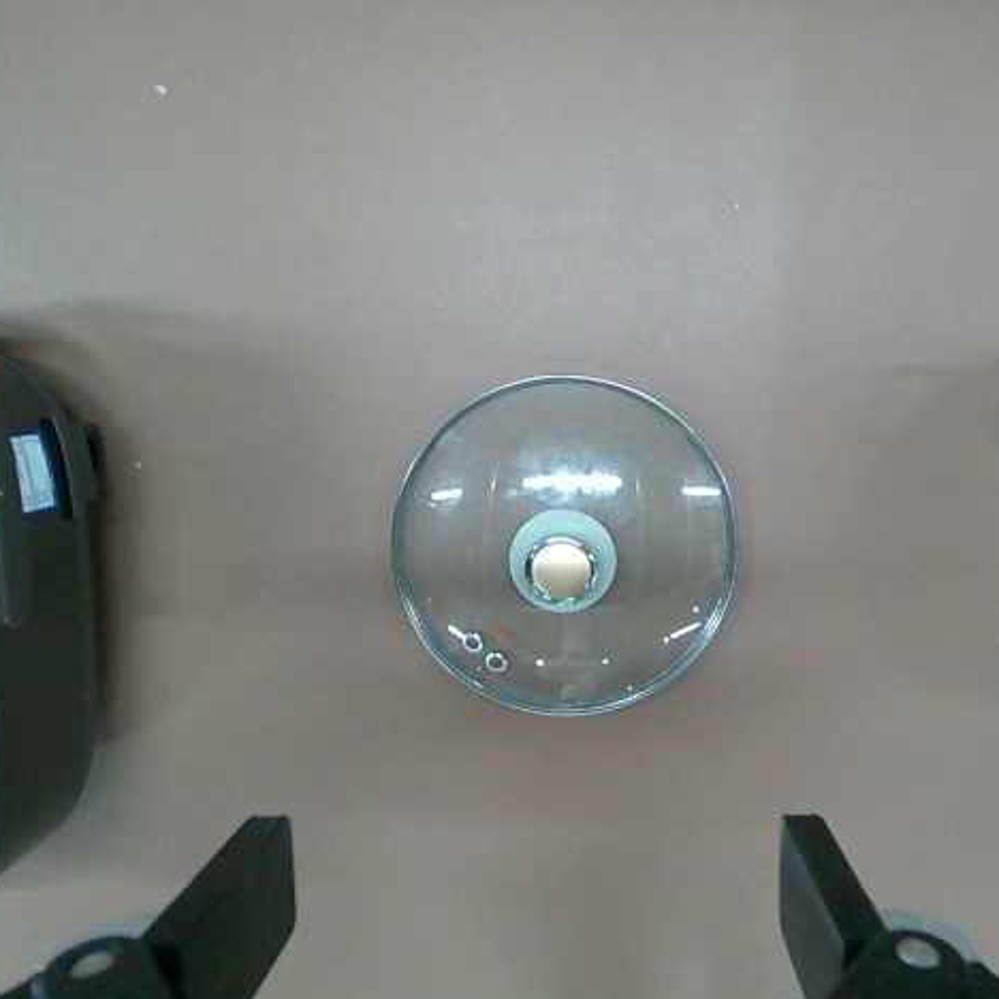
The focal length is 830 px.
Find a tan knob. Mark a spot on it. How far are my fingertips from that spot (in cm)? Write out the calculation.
Where the fingertips would meet: pixel (539, 834), depth ≈ 16.4 cm
Tan knob: pixel (564, 566), depth ≈ 51.6 cm
Ahead = object depth - fingertip depth = 51.6 - 16.4 = 35.2 cm
Right of the fingertips ≈ -0.6 cm
Down from the fingertips ≈ -3.4 cm
Total distance = √(ahead² + right² + down²) = √(35.2² + (-0.6)² + (-3.4)²) = 35.4 cm
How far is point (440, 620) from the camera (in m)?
0.583
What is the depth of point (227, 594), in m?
0.581
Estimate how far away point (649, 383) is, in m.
0.559
